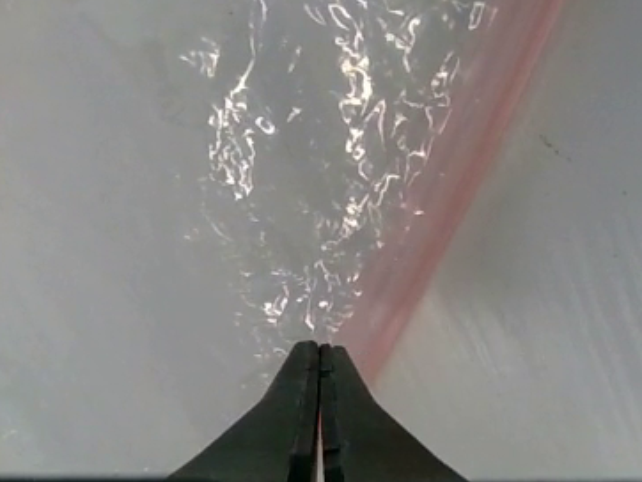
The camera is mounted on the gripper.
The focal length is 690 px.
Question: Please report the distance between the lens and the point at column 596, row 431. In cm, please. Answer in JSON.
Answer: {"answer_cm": 17.2}

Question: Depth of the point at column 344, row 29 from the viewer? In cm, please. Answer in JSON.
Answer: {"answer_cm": 17.1}

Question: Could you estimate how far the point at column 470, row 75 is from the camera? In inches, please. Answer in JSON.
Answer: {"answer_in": 6.4}

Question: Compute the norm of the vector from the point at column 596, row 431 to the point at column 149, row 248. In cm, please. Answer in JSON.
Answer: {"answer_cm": 13.8}

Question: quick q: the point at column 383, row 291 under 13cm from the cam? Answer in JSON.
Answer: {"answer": false}

